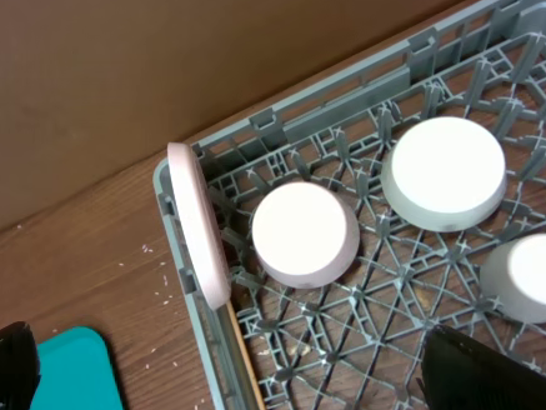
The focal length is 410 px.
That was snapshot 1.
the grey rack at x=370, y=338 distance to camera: 450 millimetres
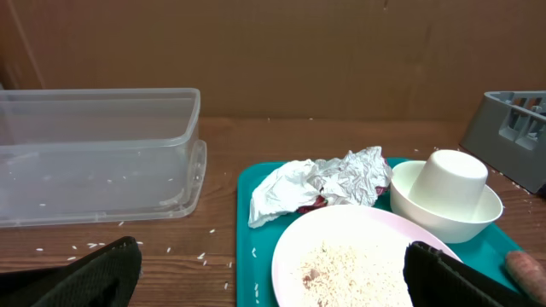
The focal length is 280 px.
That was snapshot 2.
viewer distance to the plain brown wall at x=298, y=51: 551 millimetres
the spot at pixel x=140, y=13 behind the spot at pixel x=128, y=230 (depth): 189 millimetres
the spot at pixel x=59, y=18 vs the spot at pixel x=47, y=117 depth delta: 78 millimetres
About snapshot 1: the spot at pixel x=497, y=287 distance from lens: 378 millimetres
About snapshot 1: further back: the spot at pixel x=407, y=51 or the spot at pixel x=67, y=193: the spot at pixel x=67, y=193
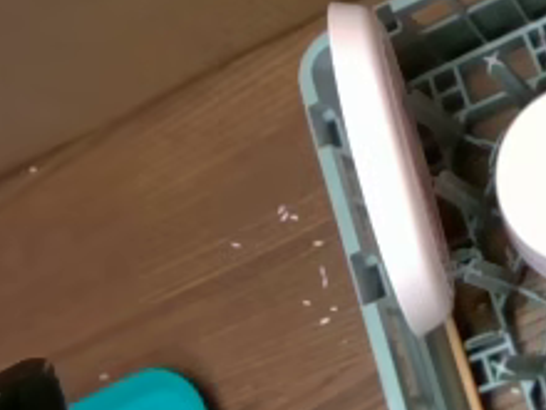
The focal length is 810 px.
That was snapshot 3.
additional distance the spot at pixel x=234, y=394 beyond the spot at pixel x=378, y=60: 223 millimetres
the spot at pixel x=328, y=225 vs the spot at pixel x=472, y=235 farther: the spot at pixel x=328, y=225
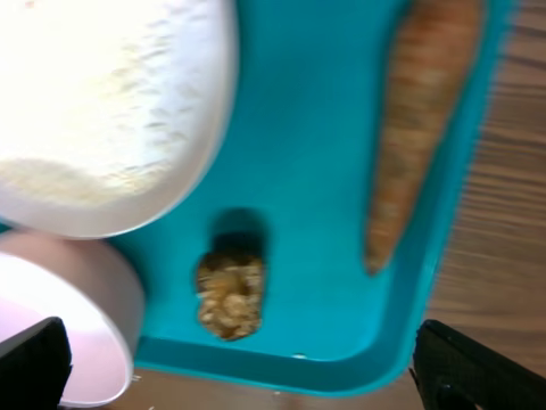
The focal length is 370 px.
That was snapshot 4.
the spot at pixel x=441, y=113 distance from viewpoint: 131 millimetres
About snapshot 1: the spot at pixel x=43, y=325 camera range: 574 millimetres
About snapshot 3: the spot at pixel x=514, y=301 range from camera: 487 millimetres
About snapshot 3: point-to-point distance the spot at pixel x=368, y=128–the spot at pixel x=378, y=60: 35 millimetres
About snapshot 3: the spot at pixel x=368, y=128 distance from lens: 357 millimetres
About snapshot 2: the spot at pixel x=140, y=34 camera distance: 527 millimetres
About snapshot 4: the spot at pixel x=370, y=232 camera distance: 171 millimetres
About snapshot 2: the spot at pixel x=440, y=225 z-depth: 289 millimetres
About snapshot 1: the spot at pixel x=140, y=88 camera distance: 464 millimetres
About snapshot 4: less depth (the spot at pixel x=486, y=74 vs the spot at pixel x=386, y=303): the spot at pixel x=486, y=74
